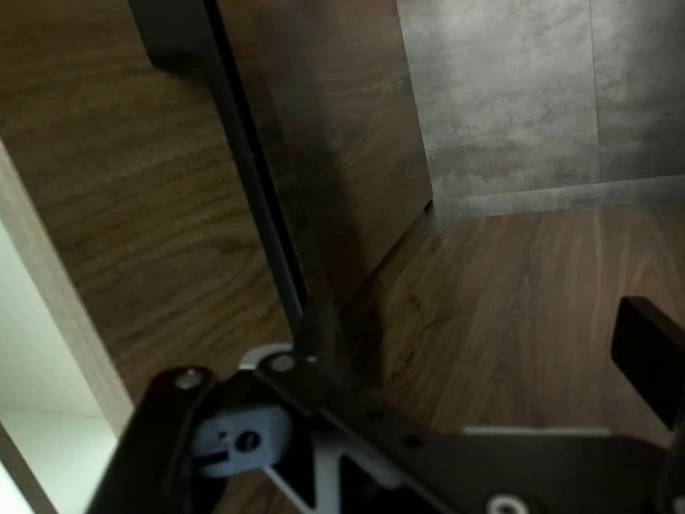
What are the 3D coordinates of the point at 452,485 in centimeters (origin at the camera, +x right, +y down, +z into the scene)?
(1.5, 3.2, 7.2)

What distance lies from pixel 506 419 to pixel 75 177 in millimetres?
360

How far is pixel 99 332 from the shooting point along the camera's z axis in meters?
0.190

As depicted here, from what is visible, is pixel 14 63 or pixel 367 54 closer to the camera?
pixel 14 63

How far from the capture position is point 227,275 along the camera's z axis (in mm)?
248

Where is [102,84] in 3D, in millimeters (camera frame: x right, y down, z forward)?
(-87, -62, 196)

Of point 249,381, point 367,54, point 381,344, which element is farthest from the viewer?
point 367,54

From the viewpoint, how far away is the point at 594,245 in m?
0.669

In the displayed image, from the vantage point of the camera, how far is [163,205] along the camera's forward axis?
0.217 metres

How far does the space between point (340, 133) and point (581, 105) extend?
46.1cm

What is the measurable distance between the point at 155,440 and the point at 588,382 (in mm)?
423

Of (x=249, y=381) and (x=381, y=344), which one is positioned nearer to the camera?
(x=249, y=381)

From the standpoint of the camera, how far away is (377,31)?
718 millimetres

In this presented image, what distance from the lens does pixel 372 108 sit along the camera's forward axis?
696mm

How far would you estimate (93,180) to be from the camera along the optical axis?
19.0cm

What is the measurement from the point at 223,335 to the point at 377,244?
0.462 metres

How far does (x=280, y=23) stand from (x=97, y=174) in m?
0.372

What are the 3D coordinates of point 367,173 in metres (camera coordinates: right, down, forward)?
(0.033, -0.108, 0.673)

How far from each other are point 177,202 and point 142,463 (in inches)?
5.99

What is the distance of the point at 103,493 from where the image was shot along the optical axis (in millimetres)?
81

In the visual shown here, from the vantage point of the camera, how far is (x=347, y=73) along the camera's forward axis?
0.630m

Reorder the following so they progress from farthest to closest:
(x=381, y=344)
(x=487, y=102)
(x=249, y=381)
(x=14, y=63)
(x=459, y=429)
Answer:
(x=487, y=102), (x=381, y=344), (x=459, y=429), (x=14, y=63), (x=249, y=381)

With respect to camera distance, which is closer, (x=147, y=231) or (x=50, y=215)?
(x=50, y=215)
